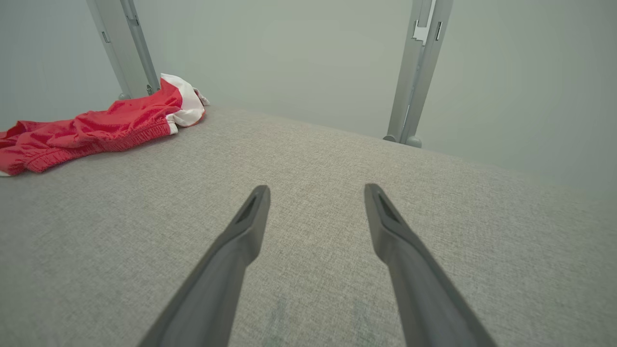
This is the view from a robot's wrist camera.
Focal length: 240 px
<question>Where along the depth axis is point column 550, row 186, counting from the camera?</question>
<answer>roughly 25.8 centimetres</answer>
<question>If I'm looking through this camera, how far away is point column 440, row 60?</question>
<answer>roughly 51.2 centimetres</answer>
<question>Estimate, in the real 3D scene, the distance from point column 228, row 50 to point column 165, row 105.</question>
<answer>roughly 48.8 centimetres</answer>
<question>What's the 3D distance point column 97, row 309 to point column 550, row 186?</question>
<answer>roughly 43.4 centimetres</answer>
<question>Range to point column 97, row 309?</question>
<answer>roughly 14.7 centimetres</answer>
